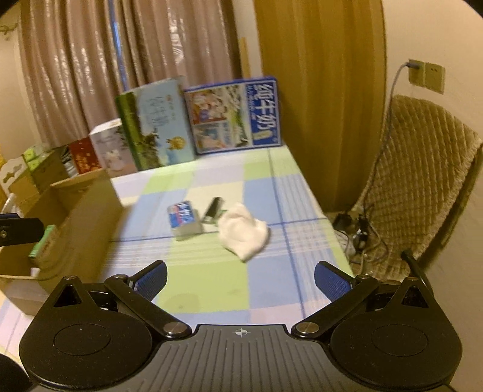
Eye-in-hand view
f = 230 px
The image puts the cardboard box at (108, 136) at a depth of 62 cm.
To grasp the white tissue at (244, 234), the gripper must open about 9 cm.
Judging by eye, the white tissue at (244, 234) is 40 cm from the camera.
